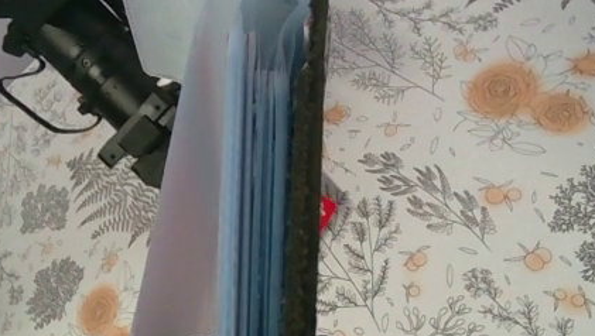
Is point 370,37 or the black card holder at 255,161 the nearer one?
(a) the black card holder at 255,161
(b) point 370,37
(a)
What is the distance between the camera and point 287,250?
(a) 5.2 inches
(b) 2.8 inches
(b)
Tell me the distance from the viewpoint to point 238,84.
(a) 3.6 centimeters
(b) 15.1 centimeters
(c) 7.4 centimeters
(c)
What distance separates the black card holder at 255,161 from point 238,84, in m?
0.010 meters.
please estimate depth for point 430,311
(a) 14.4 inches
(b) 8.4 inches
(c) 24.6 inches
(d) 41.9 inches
(a)
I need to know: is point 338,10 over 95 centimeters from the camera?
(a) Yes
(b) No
(b)
